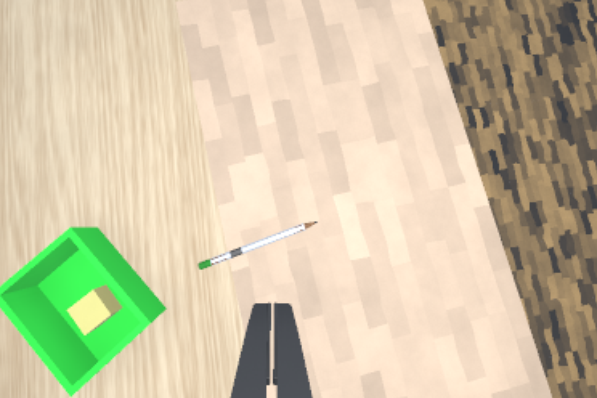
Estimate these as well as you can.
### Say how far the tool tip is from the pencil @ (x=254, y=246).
26.0cm.

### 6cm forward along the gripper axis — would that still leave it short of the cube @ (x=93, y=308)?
Yes.

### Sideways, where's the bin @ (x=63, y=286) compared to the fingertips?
Left 22.9cm.

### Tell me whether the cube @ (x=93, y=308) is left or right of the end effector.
Left.

